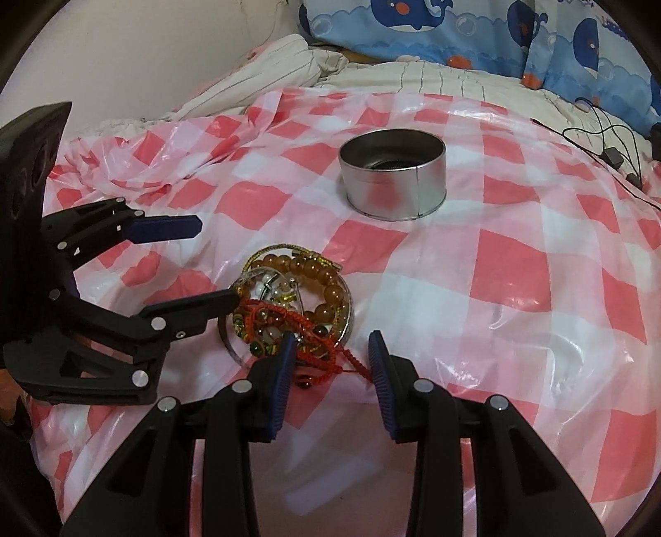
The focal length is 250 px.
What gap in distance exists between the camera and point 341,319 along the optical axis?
0.139 meters

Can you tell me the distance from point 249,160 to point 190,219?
0.475 ft

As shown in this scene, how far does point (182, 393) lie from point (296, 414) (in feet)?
0.239

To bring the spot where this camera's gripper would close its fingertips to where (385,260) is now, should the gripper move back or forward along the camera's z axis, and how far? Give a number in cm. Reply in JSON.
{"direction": "forward", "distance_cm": 4.0}

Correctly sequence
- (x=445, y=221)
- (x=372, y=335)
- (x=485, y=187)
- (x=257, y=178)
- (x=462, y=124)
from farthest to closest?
(x=462, y=124), (x=257, y=178), (x=485, y=187), (x=445, y=221), (x=372, y=335)

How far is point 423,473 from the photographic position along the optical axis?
0.045 m

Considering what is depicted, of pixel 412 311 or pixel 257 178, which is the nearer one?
pixel 412 311

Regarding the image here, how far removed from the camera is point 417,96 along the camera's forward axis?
37.7 cm

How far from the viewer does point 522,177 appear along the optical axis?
8.08 inches

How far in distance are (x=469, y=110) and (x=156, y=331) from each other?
20.25 inches

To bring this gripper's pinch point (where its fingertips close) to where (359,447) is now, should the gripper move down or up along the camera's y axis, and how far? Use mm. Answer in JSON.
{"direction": "down", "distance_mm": 39}

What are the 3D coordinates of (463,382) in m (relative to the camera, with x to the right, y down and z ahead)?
(0.065, 0.052, 0.107)

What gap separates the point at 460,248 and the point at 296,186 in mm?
163

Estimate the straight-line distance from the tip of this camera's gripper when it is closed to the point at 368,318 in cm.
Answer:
2.7

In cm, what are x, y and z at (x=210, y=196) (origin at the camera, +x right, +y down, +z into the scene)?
(-12.4, -8.2, 23.1)

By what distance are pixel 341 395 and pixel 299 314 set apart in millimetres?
50

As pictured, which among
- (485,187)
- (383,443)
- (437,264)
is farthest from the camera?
(485,187)

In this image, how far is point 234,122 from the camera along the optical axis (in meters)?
0.412

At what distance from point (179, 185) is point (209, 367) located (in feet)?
0.842

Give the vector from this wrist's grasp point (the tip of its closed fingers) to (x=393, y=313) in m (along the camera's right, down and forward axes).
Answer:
(0.034, -0.016, 0.011)

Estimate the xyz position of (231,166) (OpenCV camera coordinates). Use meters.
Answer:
(-0.125, -0.138, 0.279)

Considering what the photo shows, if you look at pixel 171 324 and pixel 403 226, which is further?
pixel 403 226

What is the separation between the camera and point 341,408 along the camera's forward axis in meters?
0.113

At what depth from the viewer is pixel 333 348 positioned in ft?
0.427

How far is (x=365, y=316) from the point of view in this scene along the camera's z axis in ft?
0.473

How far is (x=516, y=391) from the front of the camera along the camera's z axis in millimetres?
94

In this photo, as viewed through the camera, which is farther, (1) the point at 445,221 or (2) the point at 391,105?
(2) the point at 391,105
